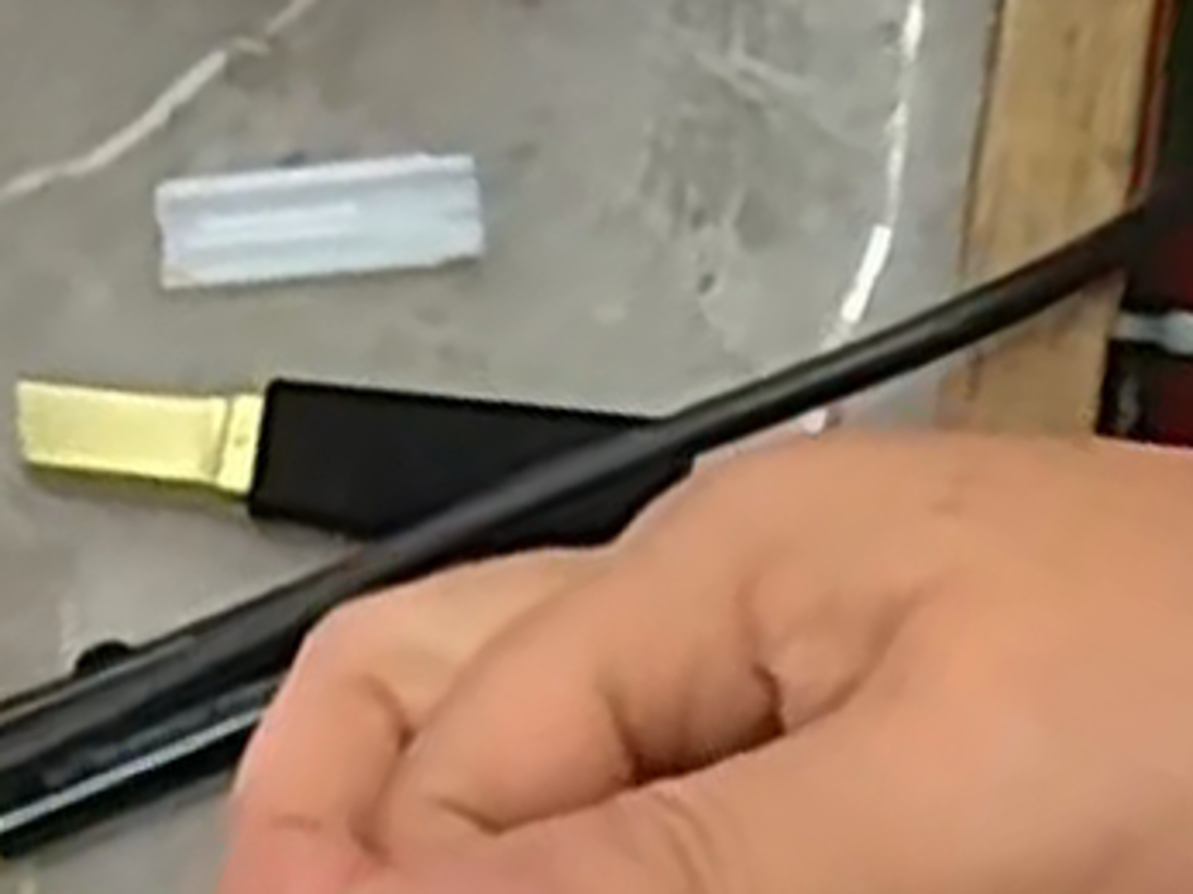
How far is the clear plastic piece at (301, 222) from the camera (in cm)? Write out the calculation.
Endpoints: (156, 233), (485, 206)
Physical size ~ 4.3 cm
Size in the image = sqrt((485 - 156)**2 + (233 - 206)**2) = 330 px
Focal length ~ 2700 px
Depth = focal length * physical size / size in the image = 2700 * 4.3 / 330 = 35.2 cm
